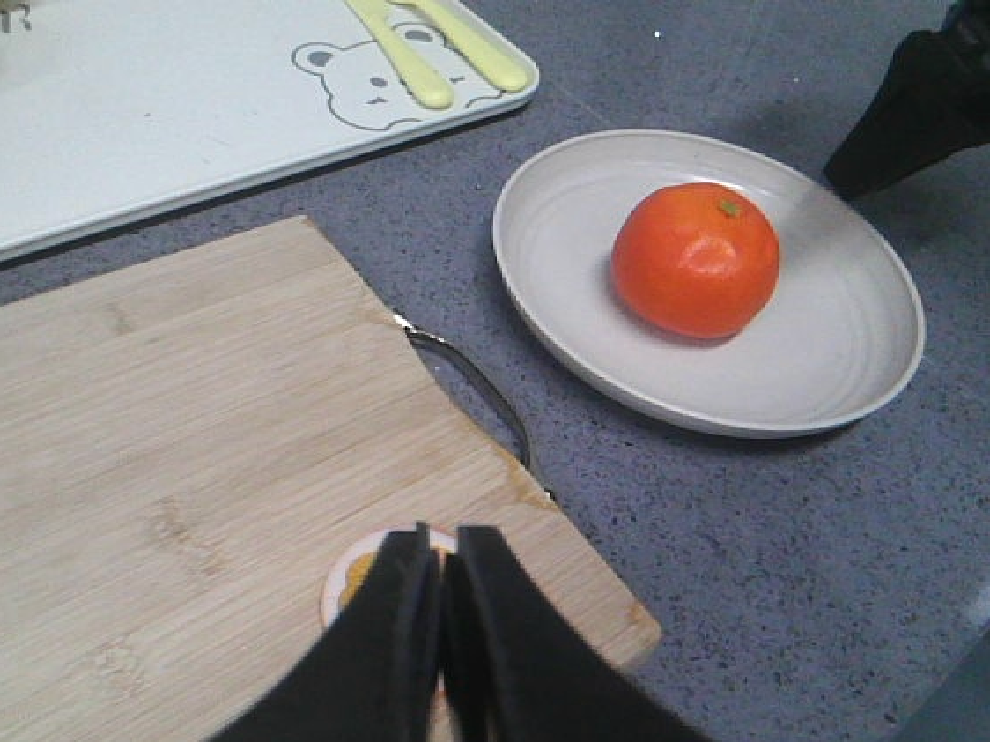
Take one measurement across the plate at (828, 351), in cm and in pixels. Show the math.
Physical size ≈ 19.4 cm
Opposite edges: (495, 206), (918, 365)
Size in pixels = √((918 − 495)² + (365 − 206)²) = 452 px
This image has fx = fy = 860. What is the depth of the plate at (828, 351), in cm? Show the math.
Distance = focal length × physical size / size in pixels = 860 × 19.4 / 452 = 36.9 cm
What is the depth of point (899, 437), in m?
0.377
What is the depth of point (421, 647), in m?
0.098
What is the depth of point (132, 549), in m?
0.278
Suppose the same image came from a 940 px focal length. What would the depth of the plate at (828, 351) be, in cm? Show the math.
Distance = focal length × physical size / size in pixels = 940 × 19.4 / 452 = 40.3 cm
